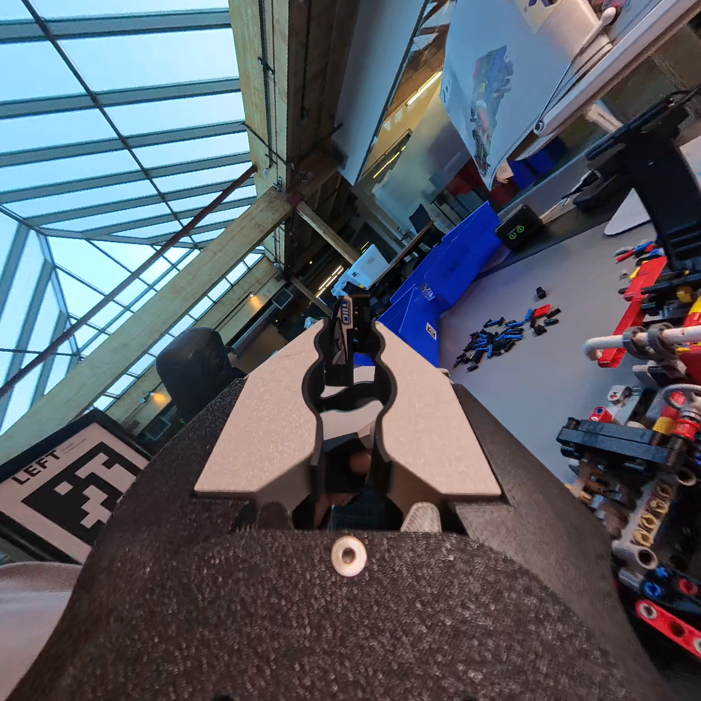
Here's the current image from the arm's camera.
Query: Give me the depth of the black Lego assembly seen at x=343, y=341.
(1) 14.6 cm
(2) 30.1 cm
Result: 1
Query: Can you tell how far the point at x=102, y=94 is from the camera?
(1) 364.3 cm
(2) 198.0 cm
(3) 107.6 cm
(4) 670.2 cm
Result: 1
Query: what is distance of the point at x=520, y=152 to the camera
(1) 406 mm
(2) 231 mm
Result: 1
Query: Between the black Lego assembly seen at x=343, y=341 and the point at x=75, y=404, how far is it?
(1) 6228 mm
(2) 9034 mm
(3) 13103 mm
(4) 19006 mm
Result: 1
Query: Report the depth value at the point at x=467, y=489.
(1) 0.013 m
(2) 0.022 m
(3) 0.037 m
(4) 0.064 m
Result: 4
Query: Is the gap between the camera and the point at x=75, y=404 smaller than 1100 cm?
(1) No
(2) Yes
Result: 2
